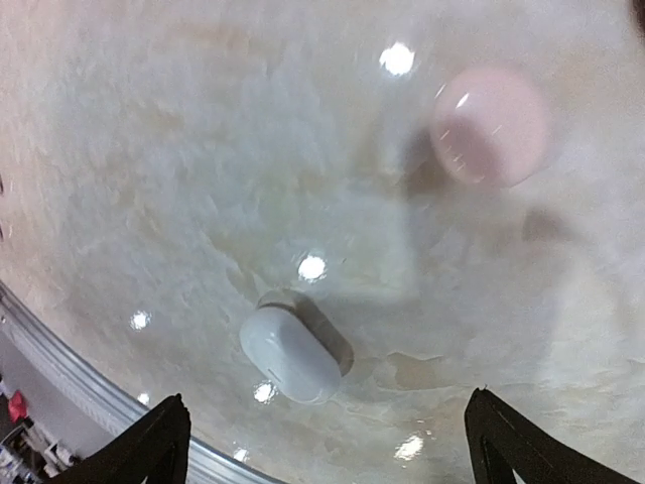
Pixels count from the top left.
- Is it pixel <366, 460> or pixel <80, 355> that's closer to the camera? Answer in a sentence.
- Pixel <366, 460> is closer to the camera.
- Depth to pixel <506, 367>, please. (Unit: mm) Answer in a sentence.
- The camera is 167 millimetres from pixel <506, 367>.
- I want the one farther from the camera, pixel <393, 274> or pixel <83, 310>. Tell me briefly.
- Looks like pixel <83, 310>.
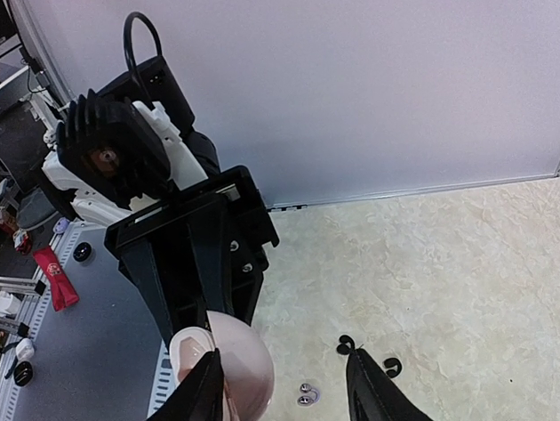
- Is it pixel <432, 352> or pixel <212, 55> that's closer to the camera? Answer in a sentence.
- Pixel <432, 352> is closer to the camera.
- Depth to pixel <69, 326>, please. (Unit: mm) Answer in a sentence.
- The camera is 466 millimetres from pixel <69, 326>.
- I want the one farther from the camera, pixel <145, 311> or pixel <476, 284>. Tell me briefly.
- Looks like pixel <145, 311>.
